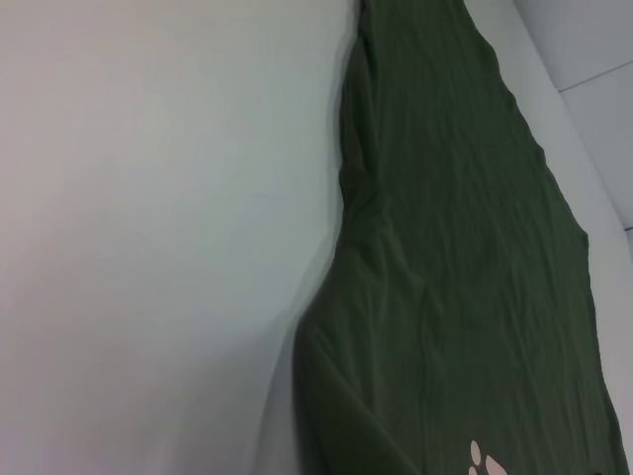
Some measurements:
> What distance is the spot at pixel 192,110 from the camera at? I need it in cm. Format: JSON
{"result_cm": 23.2}
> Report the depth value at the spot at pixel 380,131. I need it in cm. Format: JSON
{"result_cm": 36.3}
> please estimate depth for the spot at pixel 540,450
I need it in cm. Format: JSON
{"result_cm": 43.6}
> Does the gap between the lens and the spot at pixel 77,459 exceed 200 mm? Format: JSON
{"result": false}
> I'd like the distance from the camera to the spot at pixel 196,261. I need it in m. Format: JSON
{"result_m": 0.209}
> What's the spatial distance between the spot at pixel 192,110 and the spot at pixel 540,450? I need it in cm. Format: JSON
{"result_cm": 35.5}
